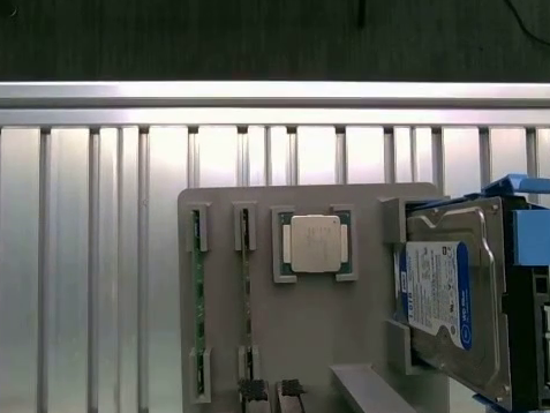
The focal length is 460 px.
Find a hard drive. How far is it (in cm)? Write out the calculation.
Pixel: (474, 295)
Endpoints: (474, 197), (477, 392)
Apparent span = sqrt((477 - 474)^2 + (392 - 197)^2) = 195 px
Real span: about 10.2 cm
Distance from the camera = focal length * real span / apparent span = 460 * 10.2 / 195 = 24.1 cm
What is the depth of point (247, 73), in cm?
122.4
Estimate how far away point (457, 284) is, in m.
0.253
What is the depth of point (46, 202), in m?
0.365
